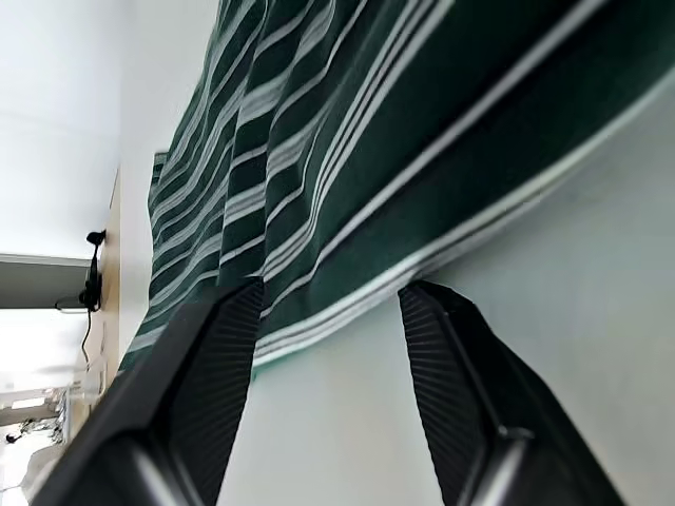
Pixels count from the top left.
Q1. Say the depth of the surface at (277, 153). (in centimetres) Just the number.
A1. 13.8

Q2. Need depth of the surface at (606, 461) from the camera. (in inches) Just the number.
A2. 2.6

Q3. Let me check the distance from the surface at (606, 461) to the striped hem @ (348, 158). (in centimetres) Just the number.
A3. 9.7

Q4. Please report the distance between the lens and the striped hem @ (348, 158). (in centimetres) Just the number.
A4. 10.0

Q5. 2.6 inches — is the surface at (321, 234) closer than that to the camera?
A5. no

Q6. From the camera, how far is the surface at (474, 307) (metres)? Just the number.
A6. 0.070

